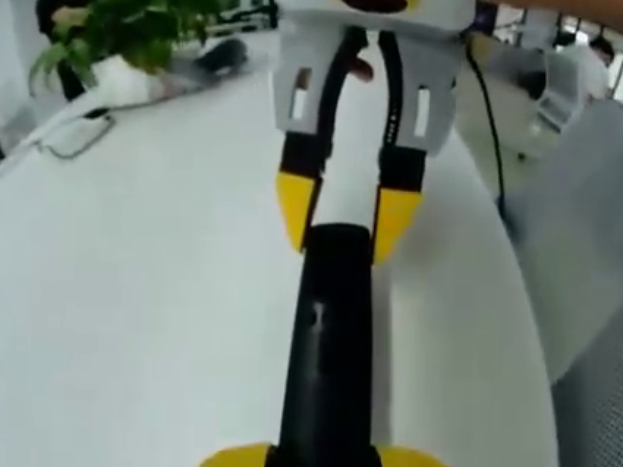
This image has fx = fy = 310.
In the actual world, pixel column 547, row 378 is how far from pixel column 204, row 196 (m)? 0.302 m.
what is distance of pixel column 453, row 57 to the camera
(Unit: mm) 121 mm.
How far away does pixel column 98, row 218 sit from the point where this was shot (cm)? 26.3 cm.
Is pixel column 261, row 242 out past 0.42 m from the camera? No.
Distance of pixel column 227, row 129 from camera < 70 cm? Yes.
